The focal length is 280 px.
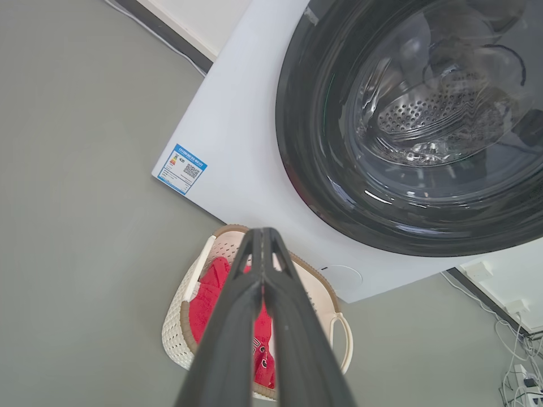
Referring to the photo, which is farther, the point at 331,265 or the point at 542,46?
the point at 331,265

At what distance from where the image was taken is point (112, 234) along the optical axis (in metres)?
0.505

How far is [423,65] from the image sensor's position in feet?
1.167

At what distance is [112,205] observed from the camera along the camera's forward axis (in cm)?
53.0

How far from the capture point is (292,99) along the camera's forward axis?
0.377 metres

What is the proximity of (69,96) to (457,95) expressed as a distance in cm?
76.0

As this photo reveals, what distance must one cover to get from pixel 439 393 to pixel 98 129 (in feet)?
3.880

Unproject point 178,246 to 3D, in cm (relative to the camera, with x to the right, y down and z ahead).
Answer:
(-19.3, 8.8, 56.5)

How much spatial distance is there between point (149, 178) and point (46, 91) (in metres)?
0.295

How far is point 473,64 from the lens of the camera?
342 millimetres

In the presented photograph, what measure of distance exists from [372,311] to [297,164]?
23.55 inches

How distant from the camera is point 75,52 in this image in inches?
26.14

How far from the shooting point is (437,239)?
1.531ft

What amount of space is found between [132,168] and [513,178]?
0.701m

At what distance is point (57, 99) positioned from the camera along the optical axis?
578 millimetres

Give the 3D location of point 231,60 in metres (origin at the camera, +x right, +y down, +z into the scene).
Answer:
(-0.058, -0.205, 0.383)

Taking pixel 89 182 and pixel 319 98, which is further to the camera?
pixel 89 182

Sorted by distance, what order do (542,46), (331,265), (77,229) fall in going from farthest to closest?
1. (331,265)
2. (77,229)
3. (542,46)

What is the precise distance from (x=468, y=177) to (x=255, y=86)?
36.0 cm

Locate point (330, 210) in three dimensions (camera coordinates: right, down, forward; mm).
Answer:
(104, 12, 494)

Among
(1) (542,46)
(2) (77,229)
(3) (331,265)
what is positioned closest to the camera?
(1) (542,46)

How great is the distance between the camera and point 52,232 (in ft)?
1.448

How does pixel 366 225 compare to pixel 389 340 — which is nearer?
pixel 366 225
